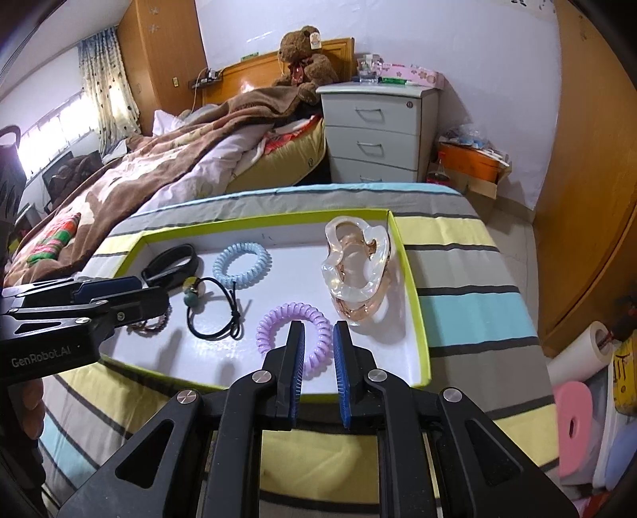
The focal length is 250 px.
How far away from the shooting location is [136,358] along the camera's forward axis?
0.528 ft

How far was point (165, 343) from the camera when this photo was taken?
171mm

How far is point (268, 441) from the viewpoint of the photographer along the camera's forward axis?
11.9 cm

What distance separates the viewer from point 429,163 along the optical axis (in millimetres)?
925

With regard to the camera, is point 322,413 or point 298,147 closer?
point 322,413

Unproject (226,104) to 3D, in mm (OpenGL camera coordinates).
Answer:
(-467, 843, -1001)

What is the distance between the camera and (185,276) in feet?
0.687

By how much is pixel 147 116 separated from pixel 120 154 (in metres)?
0.440

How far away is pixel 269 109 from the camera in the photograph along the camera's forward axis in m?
0.844

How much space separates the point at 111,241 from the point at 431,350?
480mm

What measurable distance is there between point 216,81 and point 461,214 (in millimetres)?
2065

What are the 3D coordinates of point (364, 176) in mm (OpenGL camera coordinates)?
(198, 374, -947)

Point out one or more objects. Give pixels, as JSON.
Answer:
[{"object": "blue coil hair tie", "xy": [243, 265]}, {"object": "purple coil hair tie", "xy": [324, 335]}, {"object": "black wristband", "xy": [171, 263]}, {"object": "dark bead bracelet", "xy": [151, 325]}]

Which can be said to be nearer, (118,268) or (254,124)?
(118,268)

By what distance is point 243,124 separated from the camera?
29.18 inches

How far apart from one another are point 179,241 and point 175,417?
0.229 m

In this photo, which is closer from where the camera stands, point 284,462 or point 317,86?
point 284,462

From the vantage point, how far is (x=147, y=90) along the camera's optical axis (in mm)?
1308
